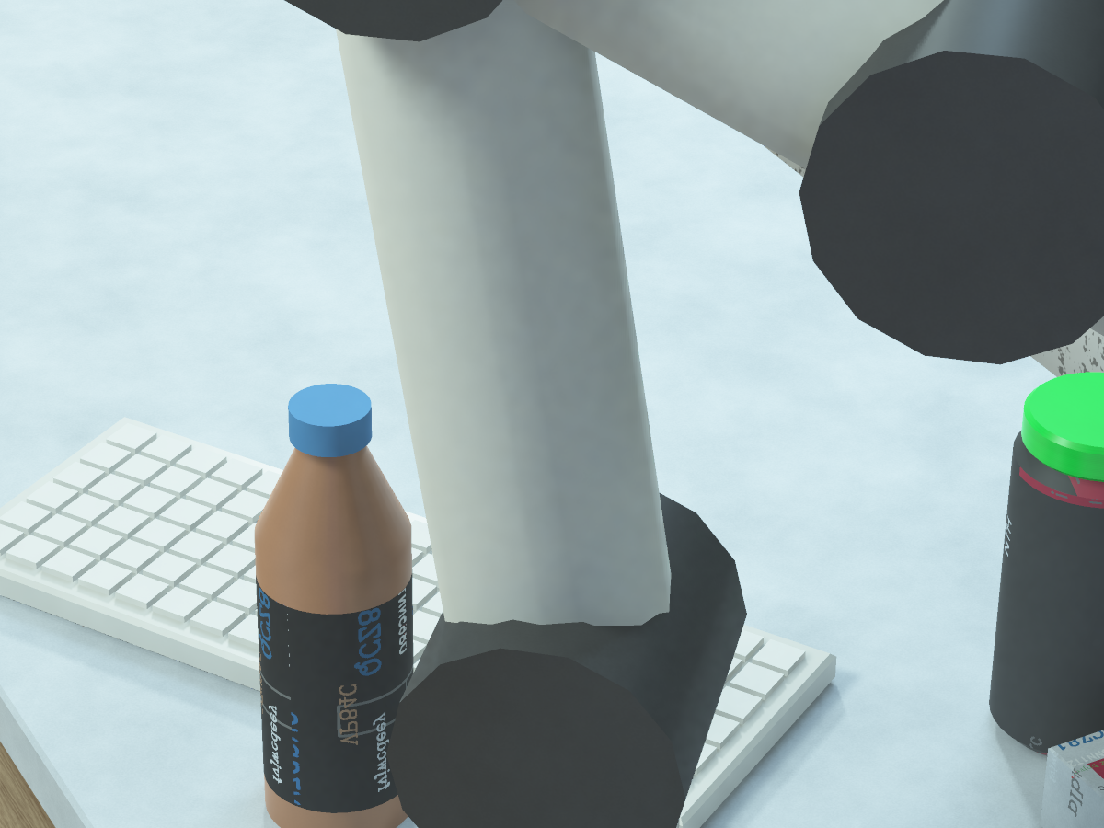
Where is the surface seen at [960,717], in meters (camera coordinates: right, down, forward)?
(0.164, 0.122, 1.372)

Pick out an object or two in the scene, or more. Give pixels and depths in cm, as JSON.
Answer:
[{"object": "bottle", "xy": [332, 620], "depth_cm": 124.4}]

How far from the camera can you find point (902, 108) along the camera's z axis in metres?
0.942

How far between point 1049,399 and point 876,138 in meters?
0.373

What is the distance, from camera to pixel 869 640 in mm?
1417

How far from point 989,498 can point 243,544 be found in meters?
0.332

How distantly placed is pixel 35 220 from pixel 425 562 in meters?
0.394

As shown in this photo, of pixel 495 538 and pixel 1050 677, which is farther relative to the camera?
pixel 1050 677

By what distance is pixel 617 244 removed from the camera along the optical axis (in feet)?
3.450

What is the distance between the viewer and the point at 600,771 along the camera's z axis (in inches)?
42.75

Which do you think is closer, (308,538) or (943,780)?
(308,538)

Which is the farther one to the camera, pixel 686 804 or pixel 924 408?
pixel 924 408

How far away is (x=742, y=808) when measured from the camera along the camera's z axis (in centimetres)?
131.9

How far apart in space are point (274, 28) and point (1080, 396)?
750 mm

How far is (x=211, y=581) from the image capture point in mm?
1419

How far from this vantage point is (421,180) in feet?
3.318

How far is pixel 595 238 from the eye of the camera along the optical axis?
103.5 centimetres

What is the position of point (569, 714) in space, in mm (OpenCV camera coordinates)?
(6, 95, 1077)
